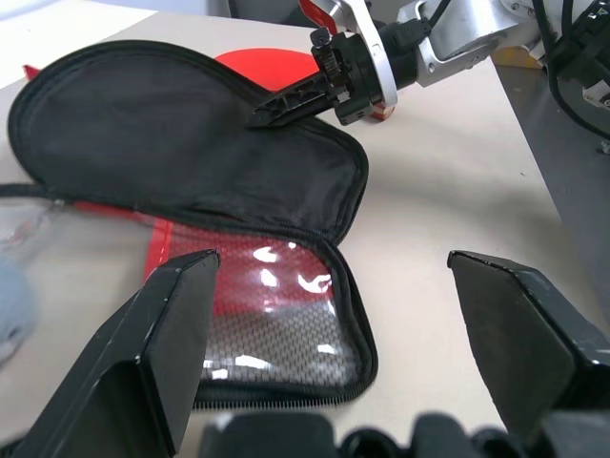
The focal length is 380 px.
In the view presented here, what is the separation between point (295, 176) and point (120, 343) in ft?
0.800

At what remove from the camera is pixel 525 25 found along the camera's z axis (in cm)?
24.9

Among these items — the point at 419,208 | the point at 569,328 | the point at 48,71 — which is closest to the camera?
the point at 569,328

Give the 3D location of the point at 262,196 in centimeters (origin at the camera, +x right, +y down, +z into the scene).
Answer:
(-3.1, -2.5, 27.4)

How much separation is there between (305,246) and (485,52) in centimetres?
19.2

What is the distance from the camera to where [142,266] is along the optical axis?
0.806 ft

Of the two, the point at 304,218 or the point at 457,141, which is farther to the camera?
the point at 457,141

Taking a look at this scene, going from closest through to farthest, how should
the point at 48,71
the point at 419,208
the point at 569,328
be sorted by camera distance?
the point at 569,328
the point at 48,71
the point at 419,208

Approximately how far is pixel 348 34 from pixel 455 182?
0.163 m

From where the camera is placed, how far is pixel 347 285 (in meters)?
0.226

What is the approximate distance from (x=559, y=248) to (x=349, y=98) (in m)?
0.197

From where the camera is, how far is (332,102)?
0.288 m

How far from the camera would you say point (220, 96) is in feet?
1.049

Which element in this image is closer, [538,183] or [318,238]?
[318,238]

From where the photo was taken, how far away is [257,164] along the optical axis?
0.294 m

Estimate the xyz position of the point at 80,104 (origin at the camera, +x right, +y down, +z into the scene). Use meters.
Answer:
(-0.142, -0.080, 0.235)

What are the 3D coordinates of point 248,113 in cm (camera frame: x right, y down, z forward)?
(-4.9, -10.1, 32.3)

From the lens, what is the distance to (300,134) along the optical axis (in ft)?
1.061

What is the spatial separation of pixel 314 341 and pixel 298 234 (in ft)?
0.232

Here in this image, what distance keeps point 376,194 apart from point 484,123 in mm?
193

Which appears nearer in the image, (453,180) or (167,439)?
(167,439)

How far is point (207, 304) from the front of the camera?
0.091 meters

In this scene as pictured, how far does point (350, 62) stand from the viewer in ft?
0.853
